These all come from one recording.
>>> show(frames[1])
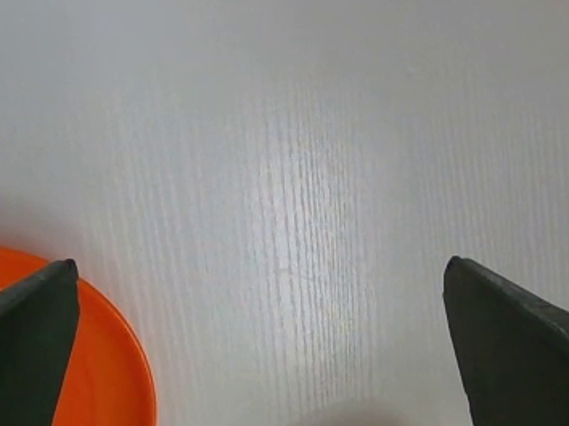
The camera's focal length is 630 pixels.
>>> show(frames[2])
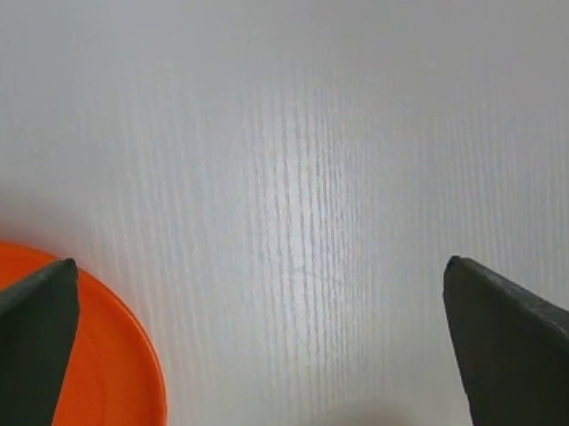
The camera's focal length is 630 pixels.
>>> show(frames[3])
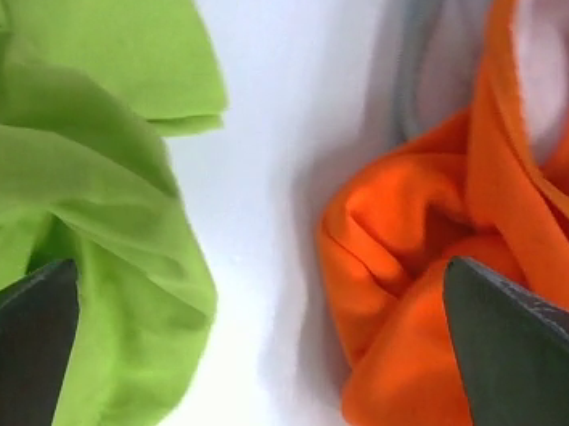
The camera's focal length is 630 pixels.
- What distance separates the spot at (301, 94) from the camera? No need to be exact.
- I'd estimate 38 cm.
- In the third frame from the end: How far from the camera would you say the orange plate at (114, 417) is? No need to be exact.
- 27 cm, roughly.
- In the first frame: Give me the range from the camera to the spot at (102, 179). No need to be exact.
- 26 cm, roughly.
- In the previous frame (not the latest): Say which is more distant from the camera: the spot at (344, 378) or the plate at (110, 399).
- The spot at (344, 378) is further.
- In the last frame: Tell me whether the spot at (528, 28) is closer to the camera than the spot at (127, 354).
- nope
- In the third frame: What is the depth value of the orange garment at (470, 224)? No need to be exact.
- That's 40 cm.
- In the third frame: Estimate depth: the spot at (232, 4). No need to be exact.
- The depth is 35 cm.
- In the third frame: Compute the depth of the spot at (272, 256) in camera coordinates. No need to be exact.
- Somewhere near 37 cm.
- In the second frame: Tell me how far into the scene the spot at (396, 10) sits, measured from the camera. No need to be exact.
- Roughly 29 cm.
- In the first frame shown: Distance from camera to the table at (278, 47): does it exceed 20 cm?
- yep
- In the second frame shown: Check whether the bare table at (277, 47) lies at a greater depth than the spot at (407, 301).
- nope
